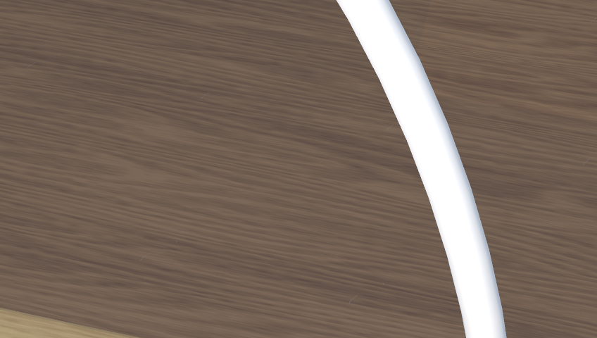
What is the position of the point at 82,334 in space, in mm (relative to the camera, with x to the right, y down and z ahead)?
(-121, 93, 482)

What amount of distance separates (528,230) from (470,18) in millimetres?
505

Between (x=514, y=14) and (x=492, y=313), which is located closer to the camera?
(x=492, y=313)

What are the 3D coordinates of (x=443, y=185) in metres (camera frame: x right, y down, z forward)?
(0.031, 0.004, 0.186)

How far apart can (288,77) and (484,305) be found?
1503mm

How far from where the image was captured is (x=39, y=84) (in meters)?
1.69

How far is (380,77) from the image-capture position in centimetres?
18.3

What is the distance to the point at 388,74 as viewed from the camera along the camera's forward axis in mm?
181

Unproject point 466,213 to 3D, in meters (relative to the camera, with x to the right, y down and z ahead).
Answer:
(0.037, 0.010, 0.189)

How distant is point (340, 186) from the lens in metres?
1.54

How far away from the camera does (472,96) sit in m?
1.66

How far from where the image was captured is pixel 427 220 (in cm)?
150.2

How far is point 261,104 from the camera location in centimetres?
165.1

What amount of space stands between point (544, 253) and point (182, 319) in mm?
618

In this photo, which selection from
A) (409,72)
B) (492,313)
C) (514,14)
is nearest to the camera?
(409,72)

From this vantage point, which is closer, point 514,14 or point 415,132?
point 415,132

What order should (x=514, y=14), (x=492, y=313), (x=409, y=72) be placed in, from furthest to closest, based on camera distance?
(x=514, y=14), (x=492, y=313), (x=409, y=72)

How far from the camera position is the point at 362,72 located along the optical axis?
1.69 m

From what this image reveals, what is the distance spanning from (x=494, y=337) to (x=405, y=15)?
5.317 ft

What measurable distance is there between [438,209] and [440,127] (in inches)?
0.75

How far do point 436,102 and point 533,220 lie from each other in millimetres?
1373

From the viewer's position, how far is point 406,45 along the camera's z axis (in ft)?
0.59
